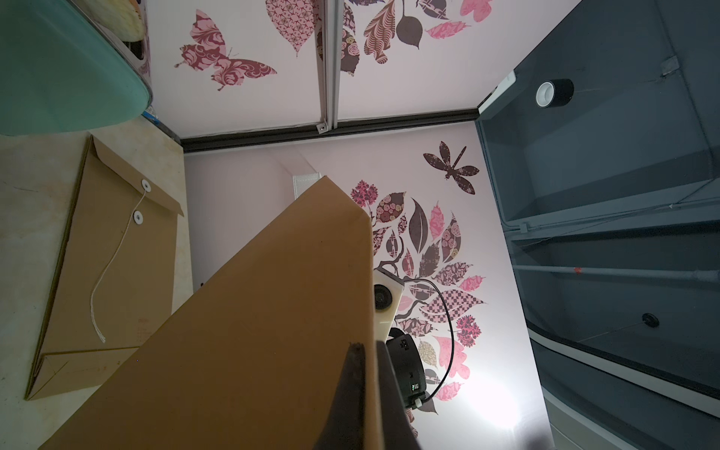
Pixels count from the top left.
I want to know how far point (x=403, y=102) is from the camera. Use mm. 760 mm
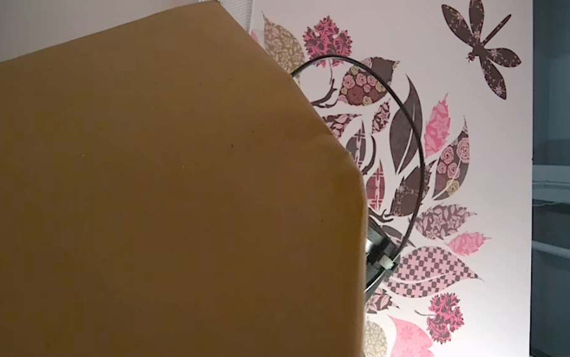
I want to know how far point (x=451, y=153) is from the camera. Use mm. 750 mm
